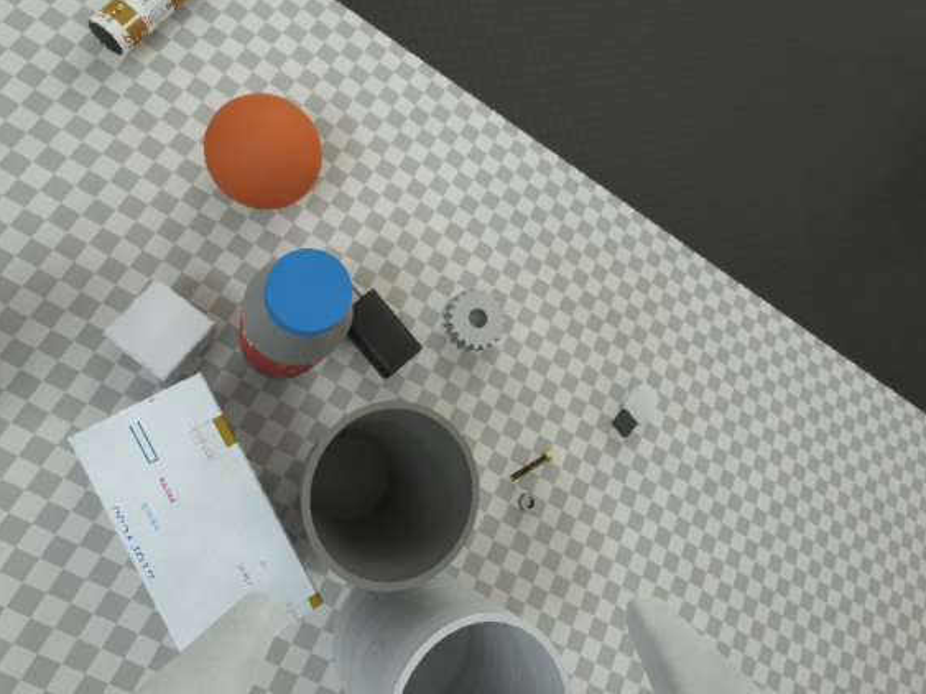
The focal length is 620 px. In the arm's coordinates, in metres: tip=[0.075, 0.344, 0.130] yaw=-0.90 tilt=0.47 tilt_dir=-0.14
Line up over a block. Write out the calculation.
Block: pixel (162, 331)
Going straight down, the gripper lands at: (316, 508)
Offset right in the image ~ -0.074 m
Offset up in the image ~ 0.079 m
Image right, in the arm's axes = (cos(yaw), sin(yaw)) = (cos(-0.90), sin(-0.90)) = (0.622, -0.783)
Image up, in the arm's axes = (-sin(yaw), cos(yaw)) = (0.783, 0.622)
Move = offset right * image right + offset up * image up = -0.074 * (0.622, -0.783) + 0.079 * (0.783, 0.622) = (0.016, 0.107) m
Goal = tip + move = (0.075, 0.344) + (0.016, 0.107) = (0.091, 0.451) m
Distance to move = sqrt(0.016**2 + 0.107**2) = 0.108 m
Already lined up (within 0.02 m)? 0.108 >= 0.02, so no
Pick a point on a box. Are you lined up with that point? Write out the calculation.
Box: pixel (191, 510)
Going straight down, the gripper lands at: (316, 508)
Offset right in the image ~ -0.053 m
Offset up in the image ~ 0.007 m
Image right, in the arm's axes = (cos(yaw), sin(yaw)) = (cos(-0.90), sin(-0.90)) = (0.622, -0.783)
Image up, in the arm's axes = (-sin(yaw), cos(yaw)) = (0.783, 0.622)
Move = offset right * image right + offset up * image up = -0.053 * (0.622, -0.783) + 0.007 * (0.783, 0.622) = (-0.027, 0.046) m
Goal = tip + move = (0.075, 0.344) + (-0.027, 0.046) = (0.048, 0.390) m
Distance to move = sqrt((-0.027)**2 + 0.046**2) = 0.053 m
Lined up (within 0.02 m)? 0.053 >= 0.02, so no
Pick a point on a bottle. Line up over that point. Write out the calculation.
Bottle: pixel (298, 313)
Going straight down, the gripper lands at: (316, 508)
Offset right in the image ~ -0.024 m
Offset up in the image ~ 0.075 m
Image right, in the arm's axes = (cos(yaw), sin(yaw)) = (cos(-0.90), sin(-0.90)) = (0.622, -0.783)
Image up, in the arm's axes = (-sin(yaw), cos(yaw)) = (0.783, 0.622)
Move = offset right * image right + offset up * image up = -0.024 * (0.622, -0.783) + 0.075 * (0.783, 0.622) = (0.044, 0.065) m
Goal = tip + move = (0.075, 0.344) + (0.044, 0.065) = (0.119, 0.409) m
Distance to move = sqrt(0.044**2 + 0.065**2) = 0.078 m
Already lined up (within 0.02 m)? 0.078 >= 0.02, so no
